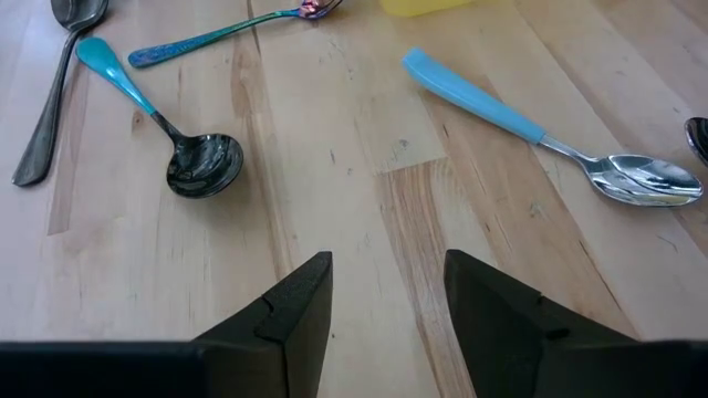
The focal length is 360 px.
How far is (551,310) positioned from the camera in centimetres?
6.8

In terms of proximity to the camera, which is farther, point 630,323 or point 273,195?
point 273,195

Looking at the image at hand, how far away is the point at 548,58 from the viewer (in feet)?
0.717

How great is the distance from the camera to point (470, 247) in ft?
0.551

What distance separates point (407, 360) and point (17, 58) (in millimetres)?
342

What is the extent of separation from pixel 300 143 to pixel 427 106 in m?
0.077

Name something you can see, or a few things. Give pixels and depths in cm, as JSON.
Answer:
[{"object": "desk", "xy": [354, 189], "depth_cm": 18.8}]

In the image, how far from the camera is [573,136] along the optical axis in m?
0.191

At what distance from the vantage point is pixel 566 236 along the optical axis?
166 millimetres

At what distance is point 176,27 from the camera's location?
26.3cm

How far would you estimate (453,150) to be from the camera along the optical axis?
7.61 inches

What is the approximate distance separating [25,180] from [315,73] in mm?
182

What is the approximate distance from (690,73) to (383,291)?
21.7 centimetres

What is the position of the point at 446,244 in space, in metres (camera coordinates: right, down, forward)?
(0.042, 0.020, 0.170)

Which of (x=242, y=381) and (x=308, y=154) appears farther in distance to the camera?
(x=308, y=154)

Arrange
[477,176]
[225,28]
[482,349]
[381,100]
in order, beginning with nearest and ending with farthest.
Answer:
1. [482,349]
2. [477,176]
3. [381,100]
4. [225,28]

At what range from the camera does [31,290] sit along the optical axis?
0.177 m

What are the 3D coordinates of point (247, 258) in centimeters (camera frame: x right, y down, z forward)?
(-5.4, 2.7, 17.5)
